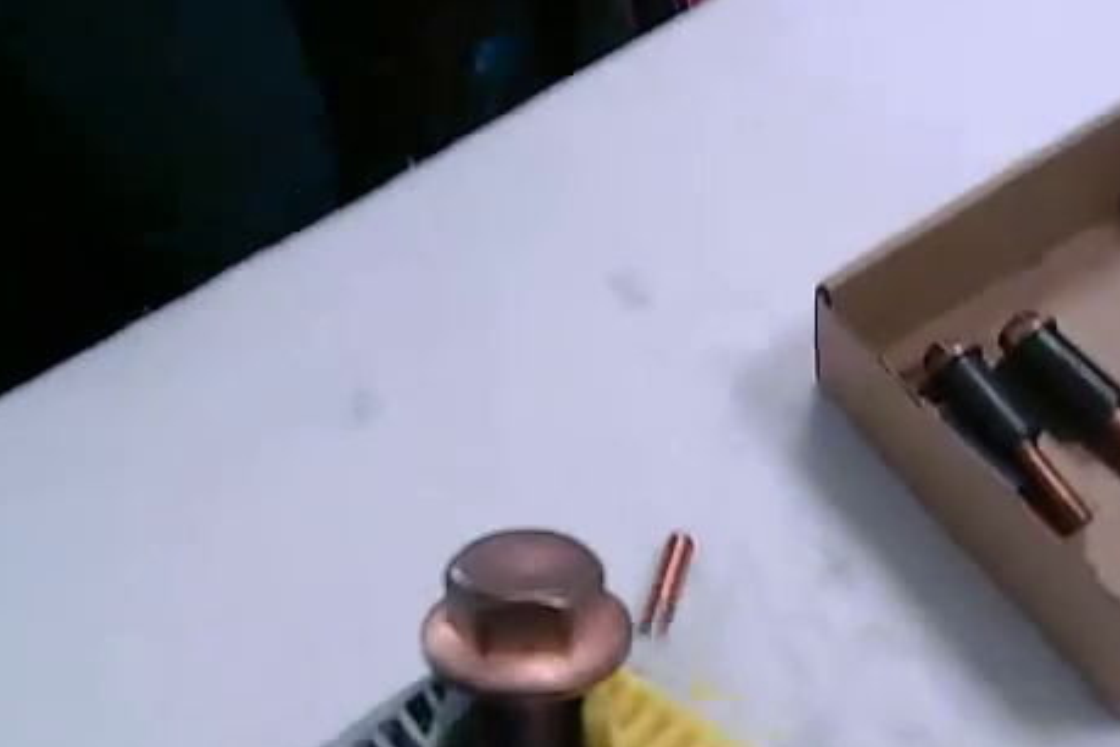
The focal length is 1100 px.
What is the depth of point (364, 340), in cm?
42.9
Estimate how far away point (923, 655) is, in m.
0.33
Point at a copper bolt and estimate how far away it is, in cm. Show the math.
Position in the image: (674, 565)
Edges: (653, 630), (685, 535)
Size in the image = √((685 − 653)² + (630 − 535)²) = 100 px
True size ≈ 3.2 cm
Depth = focal length × true size ÷ size in the image = 1100 × 3.2 ÷ 100 = 35.2 cm
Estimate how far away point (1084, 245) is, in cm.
39.5
